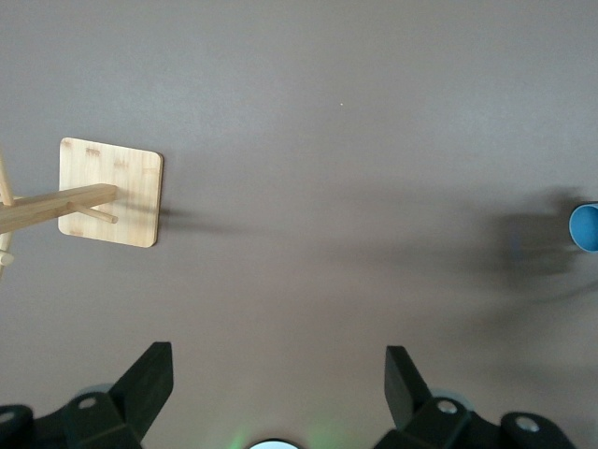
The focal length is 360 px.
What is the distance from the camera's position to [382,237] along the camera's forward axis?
0.614 m

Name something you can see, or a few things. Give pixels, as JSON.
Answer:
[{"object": "cup", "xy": [586, 227]}]

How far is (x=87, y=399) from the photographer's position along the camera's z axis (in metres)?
0.104

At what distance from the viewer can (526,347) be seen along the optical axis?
2.166 ft

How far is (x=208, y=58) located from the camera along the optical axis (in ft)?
1.813

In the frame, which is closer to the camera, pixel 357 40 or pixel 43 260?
pixel 357 40

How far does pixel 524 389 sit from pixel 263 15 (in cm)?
79.8

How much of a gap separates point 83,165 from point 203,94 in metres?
0.226

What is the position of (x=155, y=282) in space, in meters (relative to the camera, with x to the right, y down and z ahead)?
(-0.255, 0.093, 0.629)

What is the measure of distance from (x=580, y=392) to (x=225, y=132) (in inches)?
31.68

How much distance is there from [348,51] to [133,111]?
0.350 metres

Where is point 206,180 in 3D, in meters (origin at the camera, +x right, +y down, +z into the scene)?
(-0.155, -0.079, 0.592)

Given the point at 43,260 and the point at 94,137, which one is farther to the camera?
the point at 43,260

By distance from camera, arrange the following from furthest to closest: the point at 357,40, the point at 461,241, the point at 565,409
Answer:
the point at 565,409 → the point at 461,241 → the point at 357,40

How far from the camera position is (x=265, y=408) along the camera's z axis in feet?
2.240

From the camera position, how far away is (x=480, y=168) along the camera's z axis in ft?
1.940

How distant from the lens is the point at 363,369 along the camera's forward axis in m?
0.666

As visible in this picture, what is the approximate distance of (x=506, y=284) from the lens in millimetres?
634
